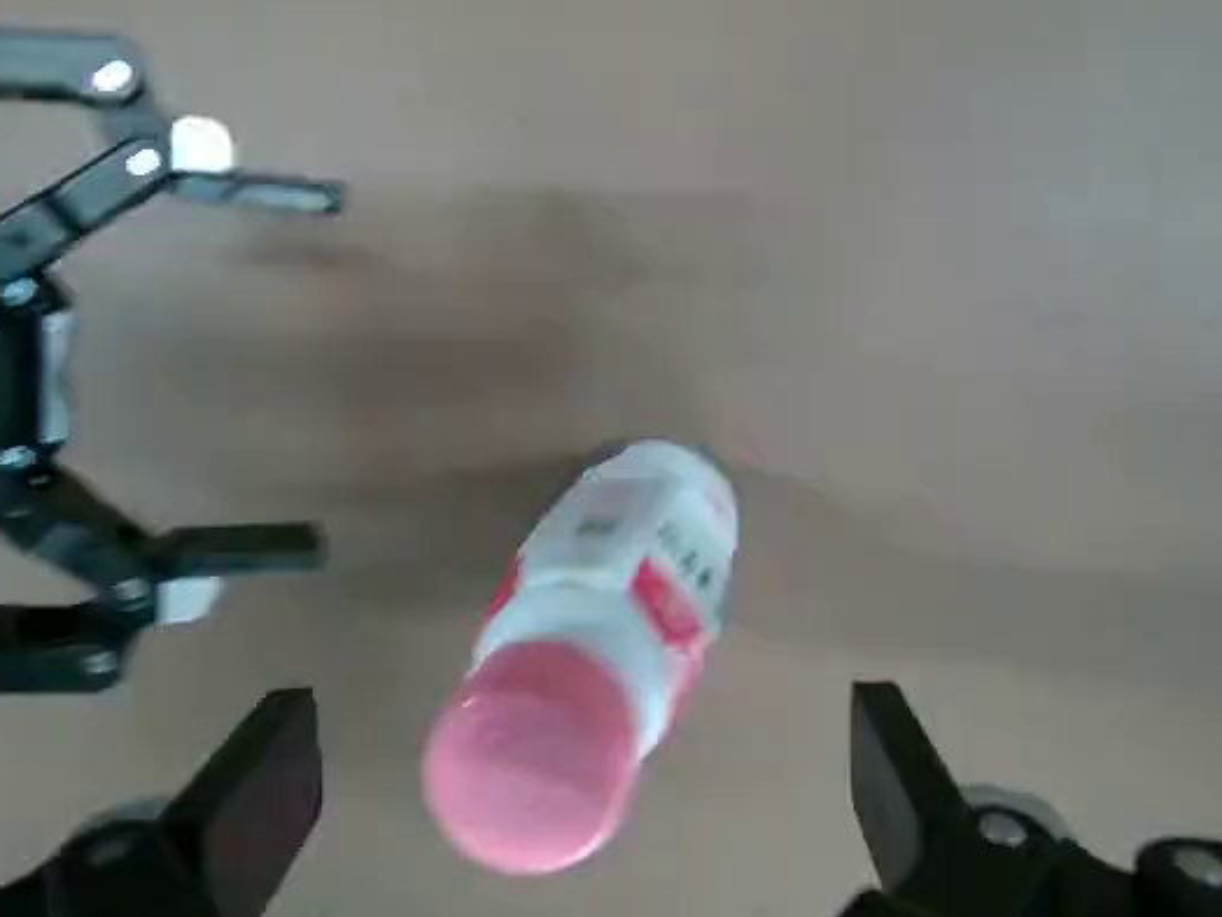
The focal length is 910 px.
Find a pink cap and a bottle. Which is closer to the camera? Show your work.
Pink cap: at (532, 750), depth ≈ 16.8 cm
Bottle: at (605, 617), depth ≈ 19.8 cm
Depths: 16.8 < 19.8
Answer: pink cap
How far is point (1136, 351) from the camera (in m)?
0.336
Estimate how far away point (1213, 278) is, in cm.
33.0
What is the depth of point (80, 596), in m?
0.400
